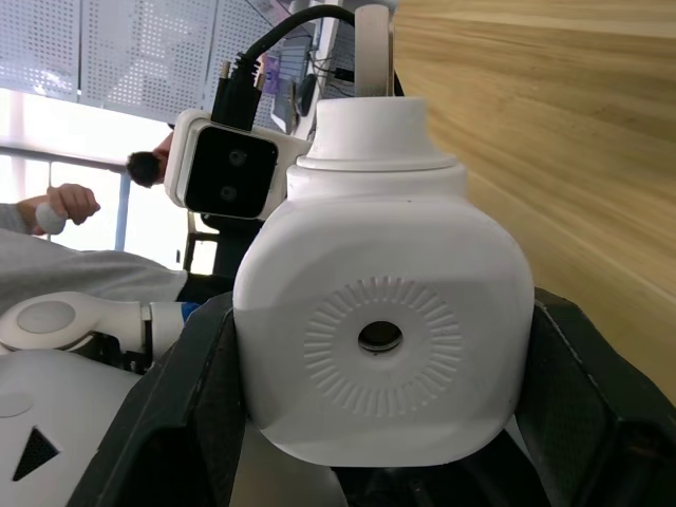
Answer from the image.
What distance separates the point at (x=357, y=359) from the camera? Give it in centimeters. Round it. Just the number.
8
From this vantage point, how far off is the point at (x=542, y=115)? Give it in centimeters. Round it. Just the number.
34
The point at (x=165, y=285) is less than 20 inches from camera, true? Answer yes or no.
no
